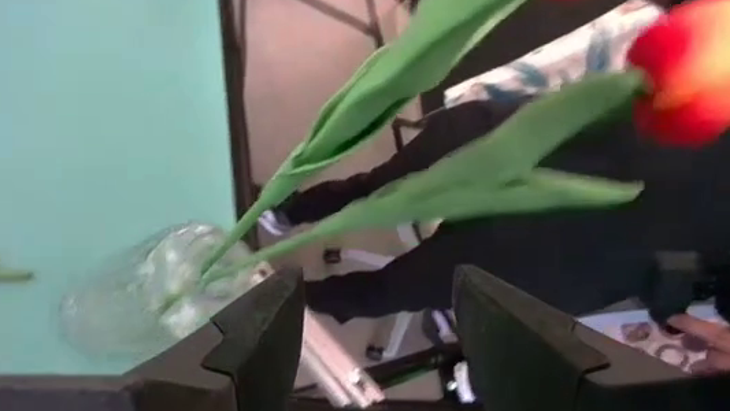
Q1. How distant is the surface at (289, 355) from the surface at (178, 10)? Roughly is fine.
A1. 36 centimeters

Q2. The surface at (180, 8) — depth? Roughly is fine.
A2. 36 centimeters

Q3. what is the distance from camera to the surface at (178, 10) minus the distance to the surface at (289, 355)
Roughly is fine.
A3. 27 centimeters

Q4. Tell which is farther away: the surface at (499, 308) or the surface at (547, 15).
A4. the surface at (547, 15)

Q5. Calculate the distance from the surface at (499, 308) to the surface at (180, 8). Roughly is fine.
A5. 38 centimeters

